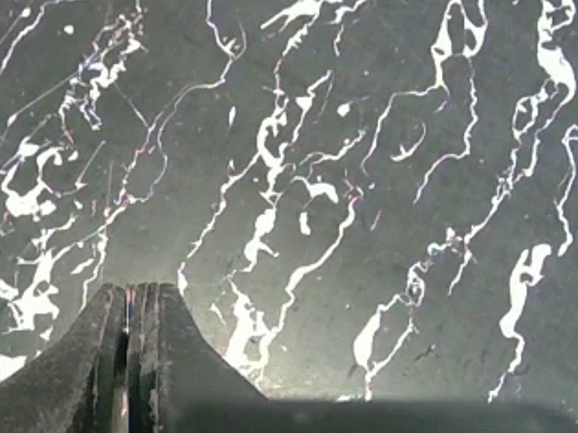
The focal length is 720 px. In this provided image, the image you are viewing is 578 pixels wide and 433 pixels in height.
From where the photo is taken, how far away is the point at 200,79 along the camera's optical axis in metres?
0.384

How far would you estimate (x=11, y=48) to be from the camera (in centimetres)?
37.3

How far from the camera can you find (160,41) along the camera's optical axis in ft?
1.271

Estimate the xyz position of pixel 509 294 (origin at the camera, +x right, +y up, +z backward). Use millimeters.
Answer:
(105, -38, -373)

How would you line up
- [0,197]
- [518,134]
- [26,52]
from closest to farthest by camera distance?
[0,197] → [26,52] → [518,134]

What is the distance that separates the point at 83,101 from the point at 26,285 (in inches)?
4.00

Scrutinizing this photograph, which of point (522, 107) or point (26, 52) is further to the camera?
point (522, 107)

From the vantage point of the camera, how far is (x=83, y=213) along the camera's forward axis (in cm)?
35.1

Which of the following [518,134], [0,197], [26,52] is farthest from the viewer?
[518,134]

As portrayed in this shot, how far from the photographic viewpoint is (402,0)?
418 millimetres

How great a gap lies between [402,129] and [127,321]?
282mm

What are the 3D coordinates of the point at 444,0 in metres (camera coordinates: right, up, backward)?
(0.085, 0.121, -0.422)

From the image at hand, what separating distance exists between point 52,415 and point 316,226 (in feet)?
0.970

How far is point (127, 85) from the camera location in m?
0.376

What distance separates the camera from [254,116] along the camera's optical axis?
38.2 cm

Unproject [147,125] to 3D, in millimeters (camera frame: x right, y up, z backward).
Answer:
(-74, 47, -371)

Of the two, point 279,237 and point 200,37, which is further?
point 200,37

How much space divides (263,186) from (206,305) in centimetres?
6.8

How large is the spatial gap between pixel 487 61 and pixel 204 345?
346 millimetres

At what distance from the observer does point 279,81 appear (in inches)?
15.37

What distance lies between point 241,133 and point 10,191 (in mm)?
123

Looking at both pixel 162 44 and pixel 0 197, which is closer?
pixel 0 197

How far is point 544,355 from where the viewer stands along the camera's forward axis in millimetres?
366
